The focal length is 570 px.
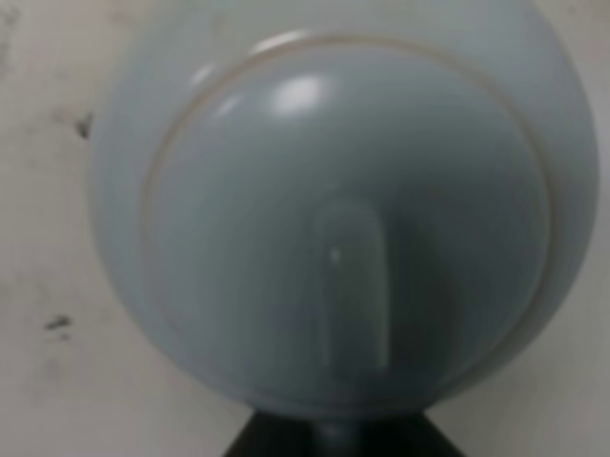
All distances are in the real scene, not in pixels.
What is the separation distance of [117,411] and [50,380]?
0.031 m

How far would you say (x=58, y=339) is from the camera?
0.236m

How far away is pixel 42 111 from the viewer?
21.3 centimetres

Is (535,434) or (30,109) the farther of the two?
(535,434)

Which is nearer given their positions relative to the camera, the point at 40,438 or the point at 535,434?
the point at 40,438

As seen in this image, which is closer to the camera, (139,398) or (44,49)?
(44,49)

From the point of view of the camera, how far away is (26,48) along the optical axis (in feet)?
0.679

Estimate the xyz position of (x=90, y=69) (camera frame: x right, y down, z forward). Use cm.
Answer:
(-7.9, -6.0, 21.4)

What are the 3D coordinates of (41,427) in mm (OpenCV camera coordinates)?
(-110, 82, 244)

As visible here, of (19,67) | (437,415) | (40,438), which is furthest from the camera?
(437,415)

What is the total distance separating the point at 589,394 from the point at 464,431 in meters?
0.074

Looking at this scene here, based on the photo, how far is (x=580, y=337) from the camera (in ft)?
0.982

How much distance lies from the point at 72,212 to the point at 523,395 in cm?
23.5

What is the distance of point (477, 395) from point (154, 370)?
159 millimetres

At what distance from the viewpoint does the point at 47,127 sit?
0.705 ft

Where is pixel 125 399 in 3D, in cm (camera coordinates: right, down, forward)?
(-7.7, 7.2, 24.9)

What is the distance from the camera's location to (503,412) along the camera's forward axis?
11.81 inches

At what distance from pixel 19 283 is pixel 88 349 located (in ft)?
0.126

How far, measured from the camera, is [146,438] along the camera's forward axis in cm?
25.6

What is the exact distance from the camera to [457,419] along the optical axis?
29.4 cm

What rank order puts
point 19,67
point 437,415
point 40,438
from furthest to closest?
point 437,415
point 40,438
point 19,67

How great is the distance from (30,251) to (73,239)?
16mm

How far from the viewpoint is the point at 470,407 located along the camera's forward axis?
0.294 m
